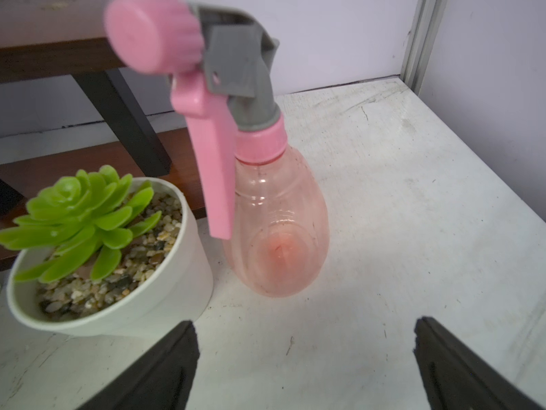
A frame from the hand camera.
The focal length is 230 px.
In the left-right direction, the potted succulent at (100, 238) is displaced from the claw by 4 inches to the left.
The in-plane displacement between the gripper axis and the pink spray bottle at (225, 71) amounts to 1 inch to the left and 4 inches up.
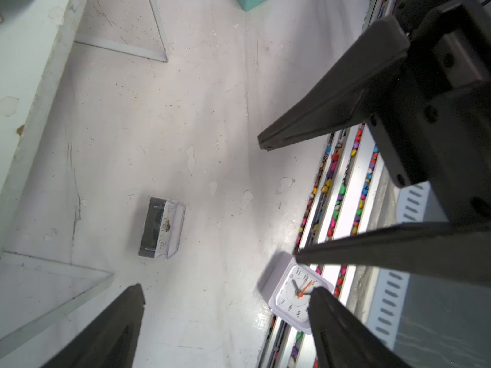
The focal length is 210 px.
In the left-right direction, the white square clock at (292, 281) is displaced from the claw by 3 inches to the right.
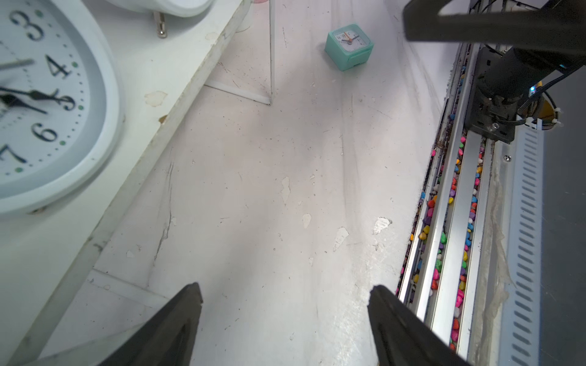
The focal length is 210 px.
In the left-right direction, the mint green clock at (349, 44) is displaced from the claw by 4 inches to the right.
